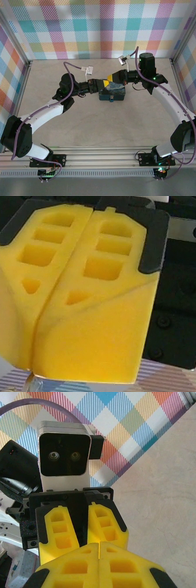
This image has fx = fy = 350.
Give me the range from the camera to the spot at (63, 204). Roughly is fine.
around 13 centimetres

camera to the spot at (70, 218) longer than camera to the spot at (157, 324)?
no

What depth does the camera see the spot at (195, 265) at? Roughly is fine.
around 16 centimetres

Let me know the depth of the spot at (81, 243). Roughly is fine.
around 11 centimetres

